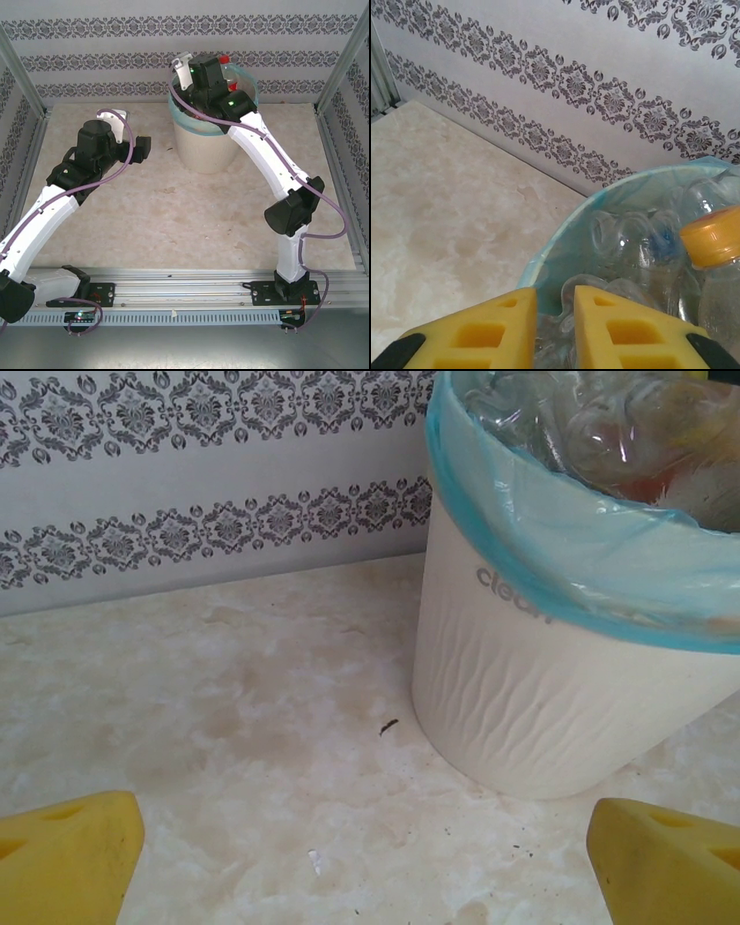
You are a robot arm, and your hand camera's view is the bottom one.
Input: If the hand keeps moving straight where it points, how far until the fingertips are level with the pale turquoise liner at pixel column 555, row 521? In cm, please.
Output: Looks like 13.1 centimetres.
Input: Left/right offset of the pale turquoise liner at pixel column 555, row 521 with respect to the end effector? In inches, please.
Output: 3.2 inches right, roughly.
